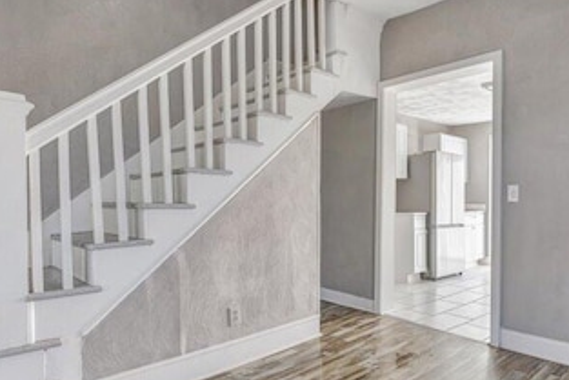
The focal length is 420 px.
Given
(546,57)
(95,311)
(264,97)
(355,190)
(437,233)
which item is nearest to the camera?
(95,311)

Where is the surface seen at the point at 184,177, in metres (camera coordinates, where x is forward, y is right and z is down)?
(2.45, -0.53, -0.06)

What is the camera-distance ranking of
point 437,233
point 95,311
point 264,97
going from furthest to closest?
point 437,233, point 264,97, point 95,311

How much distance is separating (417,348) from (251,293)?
1240 mm

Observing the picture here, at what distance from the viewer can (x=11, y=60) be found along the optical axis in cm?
278

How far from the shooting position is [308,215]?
3.14 m

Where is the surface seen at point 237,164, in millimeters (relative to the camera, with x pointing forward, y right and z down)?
(2656, -257, -151)

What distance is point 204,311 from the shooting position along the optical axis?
2.62 metres

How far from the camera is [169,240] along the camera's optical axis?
7.80 ft

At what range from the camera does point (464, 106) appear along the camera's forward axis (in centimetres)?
580

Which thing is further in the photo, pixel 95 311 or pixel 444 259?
pixel 444 259

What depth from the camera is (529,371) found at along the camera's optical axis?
2.35 meters

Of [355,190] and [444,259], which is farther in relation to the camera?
[444,259]

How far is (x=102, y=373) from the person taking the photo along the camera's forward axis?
88.6 inches

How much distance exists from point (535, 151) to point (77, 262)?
2.88 metres

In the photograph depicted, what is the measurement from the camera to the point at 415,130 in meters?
6.76

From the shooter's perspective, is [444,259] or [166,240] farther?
[444,259]

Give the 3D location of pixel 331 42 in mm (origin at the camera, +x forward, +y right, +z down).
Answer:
(3440, 430, -1200)

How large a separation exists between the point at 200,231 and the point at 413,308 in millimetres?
2351

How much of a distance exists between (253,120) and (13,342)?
5.75 ft

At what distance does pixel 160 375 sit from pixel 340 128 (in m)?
2.69

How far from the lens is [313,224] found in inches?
125

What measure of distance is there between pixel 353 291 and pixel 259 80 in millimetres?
2228
